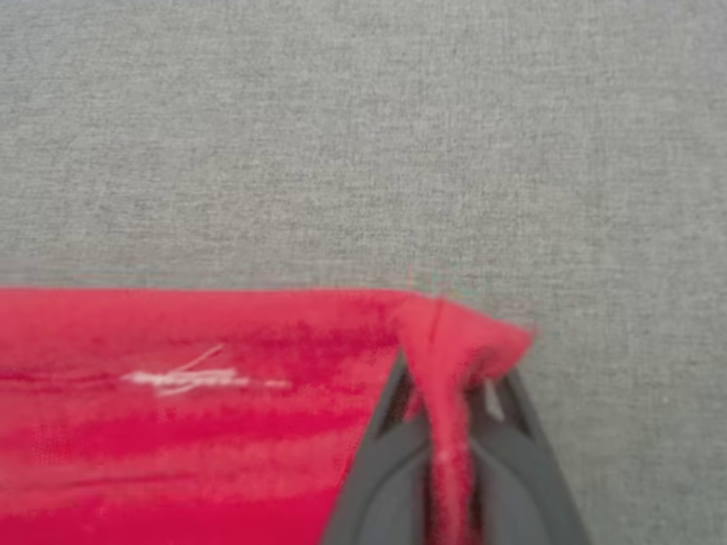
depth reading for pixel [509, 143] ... 0.198 m
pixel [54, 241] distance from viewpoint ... 0.215 m
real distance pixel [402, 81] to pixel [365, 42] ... 0.023 m
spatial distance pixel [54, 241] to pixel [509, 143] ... 0.147 m
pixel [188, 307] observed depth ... 0.182 m
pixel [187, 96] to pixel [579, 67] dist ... 0.133 m
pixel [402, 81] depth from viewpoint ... 0.217 m
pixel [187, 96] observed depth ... 0.232 m
